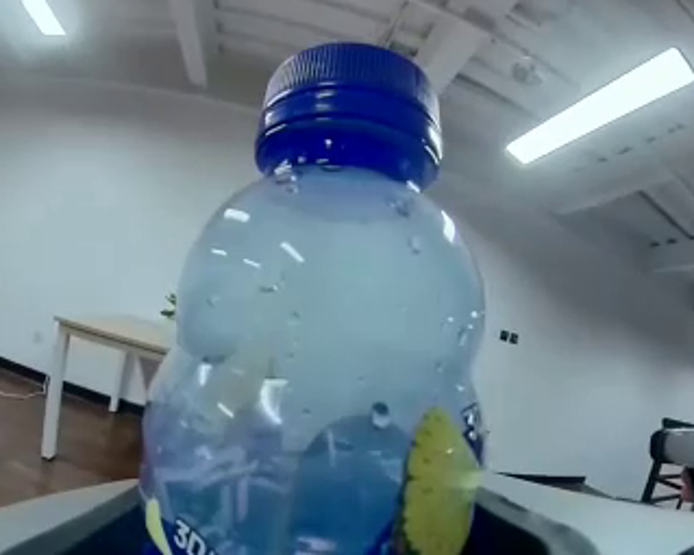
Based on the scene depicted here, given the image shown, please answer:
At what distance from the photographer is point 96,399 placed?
191.1cm

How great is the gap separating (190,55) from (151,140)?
27.75 inches

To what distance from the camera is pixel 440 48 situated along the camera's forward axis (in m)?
1.62

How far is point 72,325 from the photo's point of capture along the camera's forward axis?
3.727 feet

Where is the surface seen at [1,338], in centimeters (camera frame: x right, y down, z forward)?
(-272.2, 42.4, 176.0)

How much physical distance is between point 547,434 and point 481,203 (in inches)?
89.13

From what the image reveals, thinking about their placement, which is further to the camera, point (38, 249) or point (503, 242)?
point (503, 242)

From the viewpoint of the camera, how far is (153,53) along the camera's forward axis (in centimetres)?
219.6

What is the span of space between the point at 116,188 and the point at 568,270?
4017mm

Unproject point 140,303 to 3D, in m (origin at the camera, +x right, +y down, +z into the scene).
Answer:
(-1.477, 0.167, 2.086)

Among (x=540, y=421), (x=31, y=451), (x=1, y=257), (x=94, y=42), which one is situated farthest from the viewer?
(x=540, y=421)

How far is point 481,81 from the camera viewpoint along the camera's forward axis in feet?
6.99

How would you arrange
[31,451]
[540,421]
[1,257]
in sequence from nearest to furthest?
[31,451] < [1,257] < [540,421]

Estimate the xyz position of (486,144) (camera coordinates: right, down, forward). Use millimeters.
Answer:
(1229, -1168, 2782)

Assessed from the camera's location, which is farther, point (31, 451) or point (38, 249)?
point (38, 249)

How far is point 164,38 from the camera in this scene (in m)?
2.09

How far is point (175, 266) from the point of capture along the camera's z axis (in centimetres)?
217.1

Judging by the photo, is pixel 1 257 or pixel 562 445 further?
pixel 562 445

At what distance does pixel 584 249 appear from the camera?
307.2 centimetres

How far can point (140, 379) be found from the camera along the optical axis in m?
2.02

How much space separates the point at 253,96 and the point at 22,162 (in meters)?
2.00

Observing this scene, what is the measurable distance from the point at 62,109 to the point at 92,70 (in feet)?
1.37

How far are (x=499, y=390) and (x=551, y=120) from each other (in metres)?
2.12
